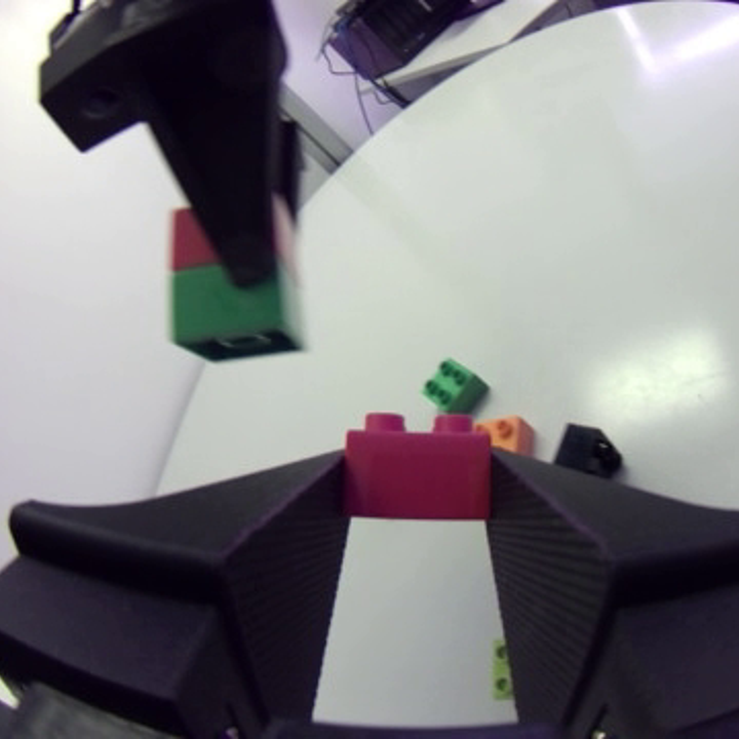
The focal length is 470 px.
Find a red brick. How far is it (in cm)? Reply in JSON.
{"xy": [419, 471], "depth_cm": 9.7}
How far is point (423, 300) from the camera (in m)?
0.416
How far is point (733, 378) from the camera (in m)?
0.193
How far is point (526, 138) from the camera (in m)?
0.465
